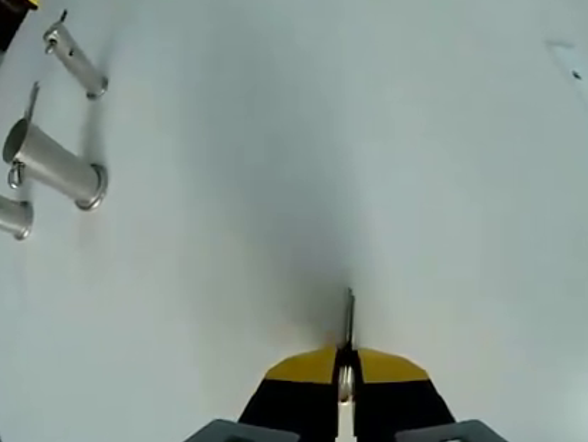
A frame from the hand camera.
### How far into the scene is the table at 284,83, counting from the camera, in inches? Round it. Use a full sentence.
Relative to the camera, the table at 284,83 sits at a depth of 6 inches.

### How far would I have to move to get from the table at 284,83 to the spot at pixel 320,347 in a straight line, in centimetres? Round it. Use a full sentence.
From the table at 284,83 to the spot at pixel 320,347 it is 13 centimetres.

